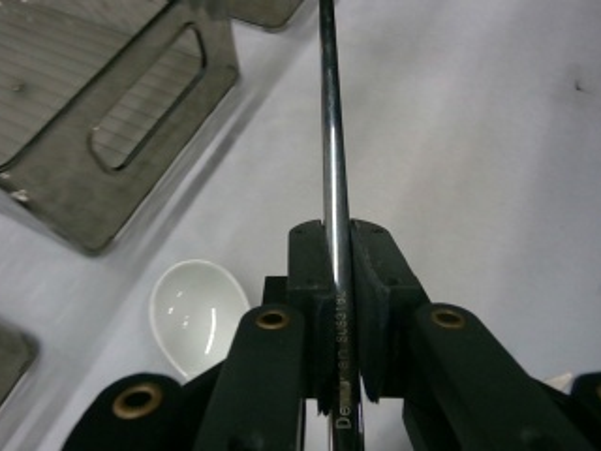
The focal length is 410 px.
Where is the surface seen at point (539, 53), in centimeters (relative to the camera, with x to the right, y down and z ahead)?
(15.7, -11.3, 26.4)

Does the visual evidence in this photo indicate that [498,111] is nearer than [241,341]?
No

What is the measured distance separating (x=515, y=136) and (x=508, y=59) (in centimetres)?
6.5

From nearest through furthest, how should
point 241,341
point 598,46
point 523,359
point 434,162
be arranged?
point 241,341 < point 523,359 < point 434,162 < point 598,46

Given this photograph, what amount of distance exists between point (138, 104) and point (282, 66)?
0.096 meters

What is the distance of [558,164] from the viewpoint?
0.223 m

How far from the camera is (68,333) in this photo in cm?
19.1

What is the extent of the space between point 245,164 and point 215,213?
0.114ft

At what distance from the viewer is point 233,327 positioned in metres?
0.188

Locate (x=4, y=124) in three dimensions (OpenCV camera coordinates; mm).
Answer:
(-185, -63, 253)

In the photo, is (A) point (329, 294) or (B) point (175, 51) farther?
(B) point (175, 51)

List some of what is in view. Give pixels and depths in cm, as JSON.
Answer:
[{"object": "white ceramic spoon", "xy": [194, 314], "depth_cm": 19.2}]

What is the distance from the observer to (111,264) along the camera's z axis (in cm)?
20.7

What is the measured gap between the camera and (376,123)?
24.3 cm

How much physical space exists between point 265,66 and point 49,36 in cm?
16.2

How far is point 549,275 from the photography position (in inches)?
7.62

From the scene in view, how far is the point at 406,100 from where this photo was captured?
0.820 ft

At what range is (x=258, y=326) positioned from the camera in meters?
0.069
